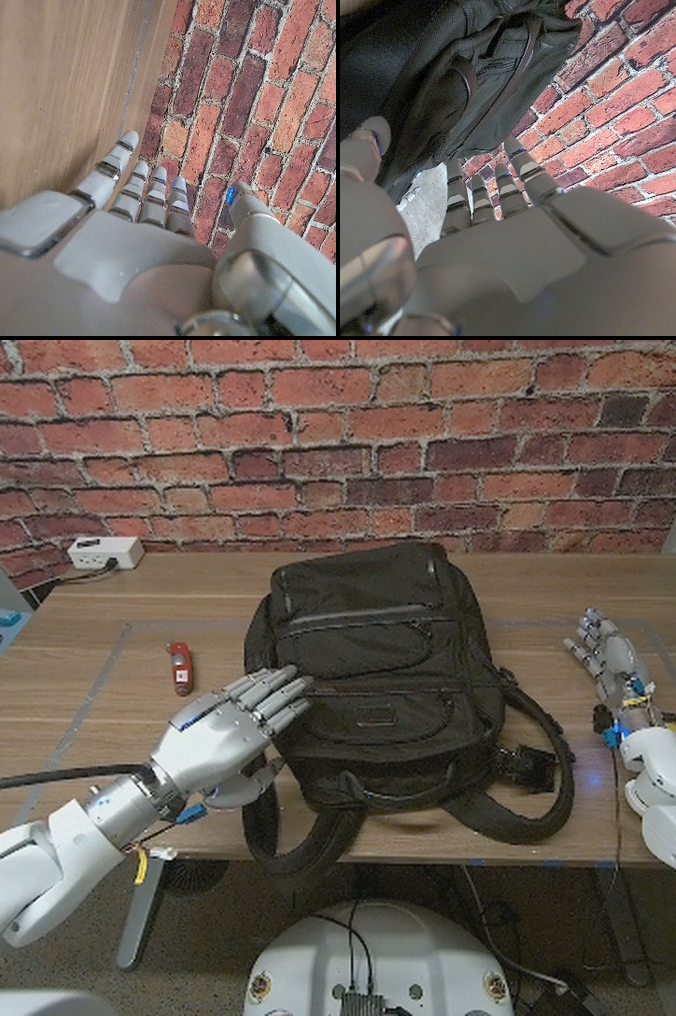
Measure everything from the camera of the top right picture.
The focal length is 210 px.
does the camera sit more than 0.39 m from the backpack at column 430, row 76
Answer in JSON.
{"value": false}
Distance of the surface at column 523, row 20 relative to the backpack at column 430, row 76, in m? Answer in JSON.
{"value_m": 0.173}
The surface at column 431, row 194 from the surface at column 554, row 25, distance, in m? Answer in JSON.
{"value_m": 0.954}
